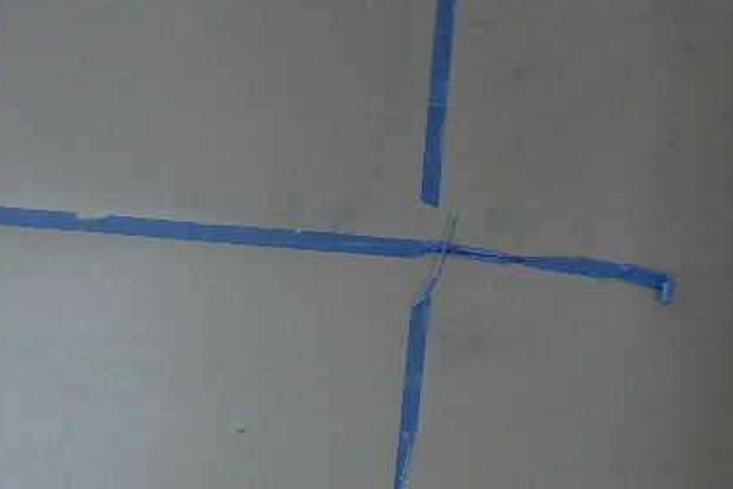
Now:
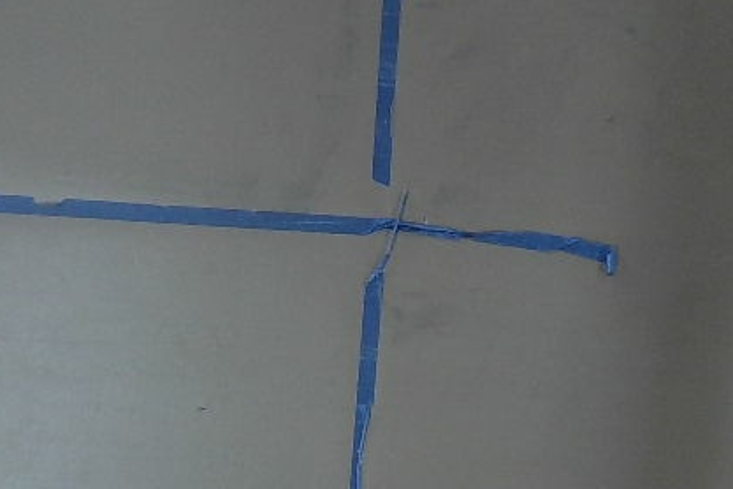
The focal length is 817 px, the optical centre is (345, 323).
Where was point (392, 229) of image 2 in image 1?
[441, 252]
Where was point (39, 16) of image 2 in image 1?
[87, 30]
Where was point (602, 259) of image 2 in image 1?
[657, 287]
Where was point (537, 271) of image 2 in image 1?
[589, 298]
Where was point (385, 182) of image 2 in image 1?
[434, 203]
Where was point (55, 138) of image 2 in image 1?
[100, 153]
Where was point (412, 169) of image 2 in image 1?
[462, 191]
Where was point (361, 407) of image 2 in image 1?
[404, 433]
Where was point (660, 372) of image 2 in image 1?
[715, 405]
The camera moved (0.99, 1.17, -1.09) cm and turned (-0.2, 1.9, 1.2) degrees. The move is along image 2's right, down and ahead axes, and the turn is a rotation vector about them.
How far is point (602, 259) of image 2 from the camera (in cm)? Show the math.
Same point in image 1: (657, 287)
Lens distortion: small
With the camera's turn undone = (657, 287) rotated by (0.2, -1.9, -1.2) degrees = (626, 278)
Parallax in x = 626 - 602 = 24 px
Pixels from centre = 626 - 345 = 281 px
Depth = (focal length * move right - pixels from centre * move ahead) / parallax = (817 * 0.99 - 281 * (-1.09)) / 24 = (808.83 - (-306.29)) / 24 = 1115.12 / 24 = 46.5 cm
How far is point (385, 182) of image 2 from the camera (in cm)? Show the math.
Same point in image 1: (434, 203)
Lens distortion: small
With the camera's turn undone = (434, 203) rotated by (0.2, -1.9, -1.2) degrees = (404, 199)
Parallax in x = 404 - 385 = 19 px
Pixels from centre = 404 - 345 = 59 px
Depth = (focal length * move right - pixels from centre * move ahead) / parallax = (817 * 0.99 - 59 * (-1.09)) / 19 = (808.83 - (-64.31)) / 19 = 873.14 / 19 = 46.0 cm
